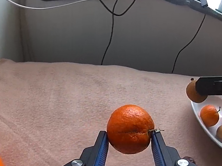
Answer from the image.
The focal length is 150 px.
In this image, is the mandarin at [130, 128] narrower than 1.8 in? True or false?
true
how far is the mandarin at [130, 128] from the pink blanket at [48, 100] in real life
15.7 cm
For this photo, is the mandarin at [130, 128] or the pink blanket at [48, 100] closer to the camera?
the mandarin
